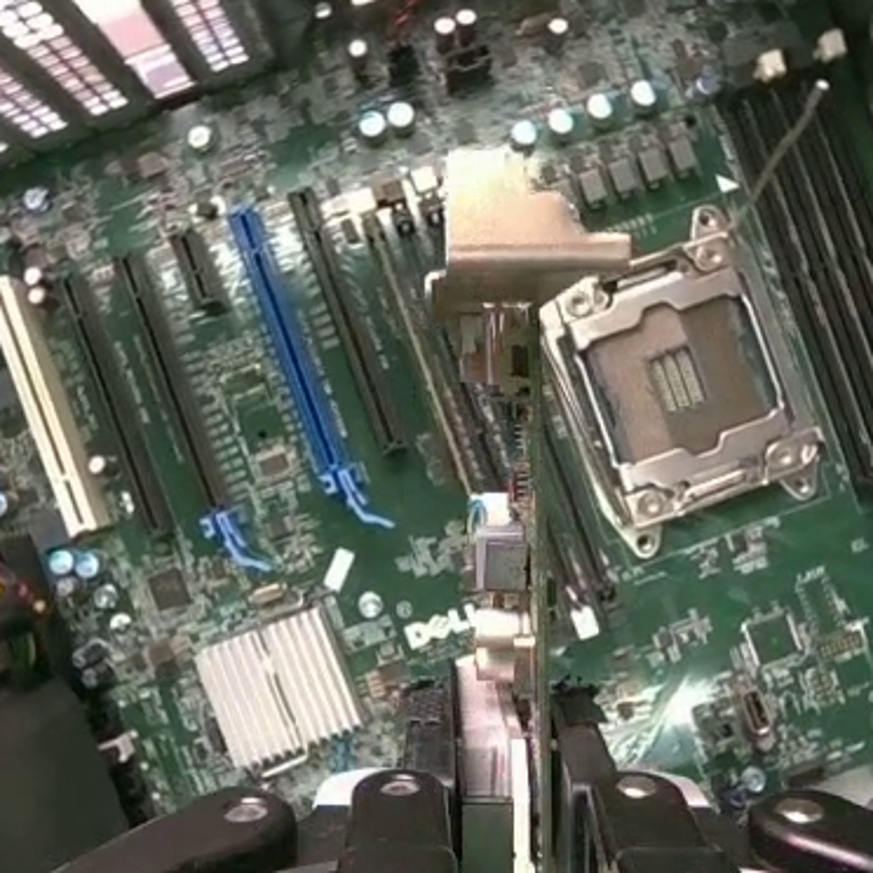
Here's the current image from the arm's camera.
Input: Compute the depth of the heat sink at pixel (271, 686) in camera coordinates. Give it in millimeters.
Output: 297 millimeters
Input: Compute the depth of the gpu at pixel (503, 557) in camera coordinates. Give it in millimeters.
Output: 149 millimeters
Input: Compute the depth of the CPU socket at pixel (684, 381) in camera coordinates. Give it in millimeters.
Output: 301 millimeters
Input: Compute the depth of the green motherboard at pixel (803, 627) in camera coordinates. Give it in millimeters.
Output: 305 millimeters
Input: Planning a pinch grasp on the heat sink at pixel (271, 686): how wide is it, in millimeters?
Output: 43 millimeters
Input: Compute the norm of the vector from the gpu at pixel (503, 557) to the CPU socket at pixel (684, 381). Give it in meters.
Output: 0.172 meters
